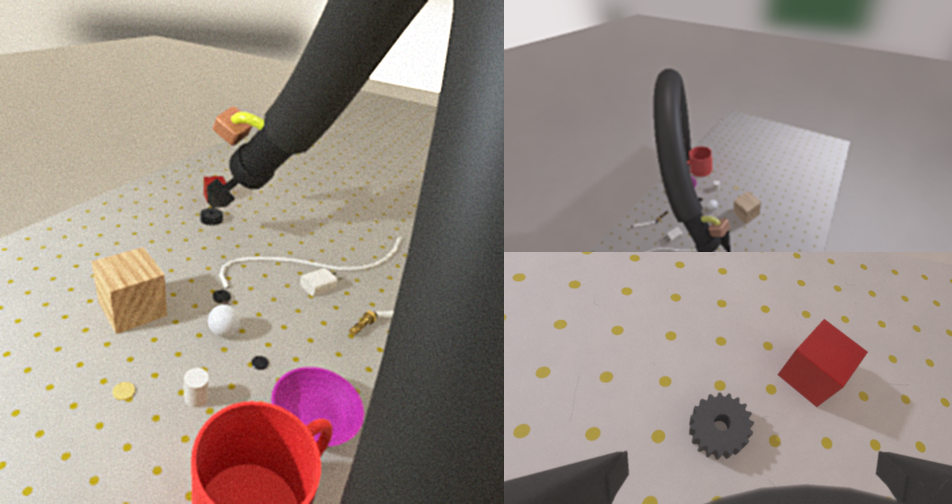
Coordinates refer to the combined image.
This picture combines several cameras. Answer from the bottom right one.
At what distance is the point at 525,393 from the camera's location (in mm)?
164

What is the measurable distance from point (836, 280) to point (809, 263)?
0.104ft

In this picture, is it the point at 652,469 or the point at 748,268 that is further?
the point at 748,268

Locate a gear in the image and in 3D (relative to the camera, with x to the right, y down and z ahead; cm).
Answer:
(724, 414), at (-0.2, 2.3, 16.5)

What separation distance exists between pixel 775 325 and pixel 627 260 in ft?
0.44

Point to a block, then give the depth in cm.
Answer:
(823, 363), 16.6 cm

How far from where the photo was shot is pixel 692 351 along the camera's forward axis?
0.20 m

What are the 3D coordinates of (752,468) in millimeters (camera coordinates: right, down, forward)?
(16, 56, 167)

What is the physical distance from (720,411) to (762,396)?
1.56 inches

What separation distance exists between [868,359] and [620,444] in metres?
0.20

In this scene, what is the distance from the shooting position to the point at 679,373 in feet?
0.61

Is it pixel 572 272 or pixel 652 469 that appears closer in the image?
pixel 652 469

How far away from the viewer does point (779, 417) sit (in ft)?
0.61

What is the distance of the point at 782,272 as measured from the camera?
0.25 meters

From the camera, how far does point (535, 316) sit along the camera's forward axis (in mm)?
188

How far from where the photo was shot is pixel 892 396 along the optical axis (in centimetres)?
20.9

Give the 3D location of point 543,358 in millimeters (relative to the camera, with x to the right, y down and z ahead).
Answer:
(-118, -13, 176)

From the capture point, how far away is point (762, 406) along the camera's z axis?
0.19 m

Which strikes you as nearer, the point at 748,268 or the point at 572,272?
the point at 572,272
